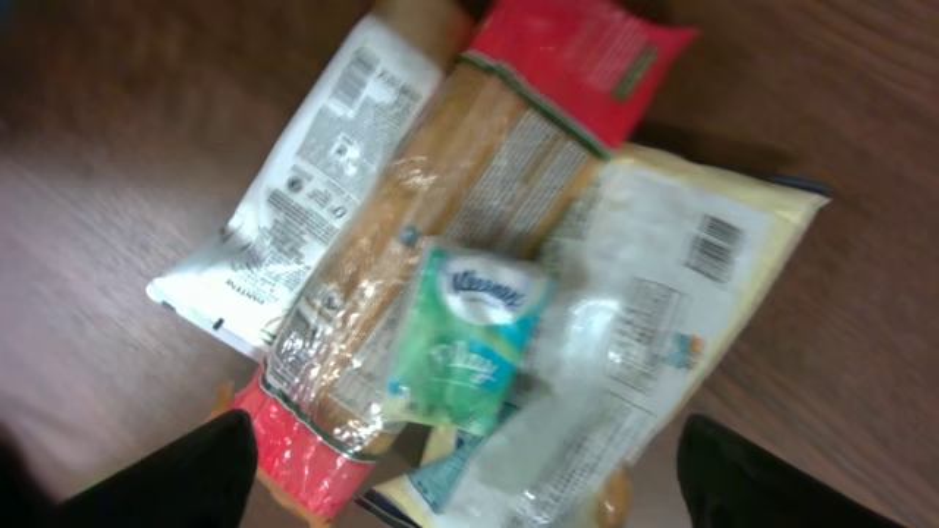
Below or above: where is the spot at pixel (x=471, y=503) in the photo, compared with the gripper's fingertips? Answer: below
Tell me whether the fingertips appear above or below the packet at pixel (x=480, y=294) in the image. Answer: below
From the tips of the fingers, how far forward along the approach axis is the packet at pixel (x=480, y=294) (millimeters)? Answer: 91
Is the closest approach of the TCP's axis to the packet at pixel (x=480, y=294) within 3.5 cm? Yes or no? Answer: yes
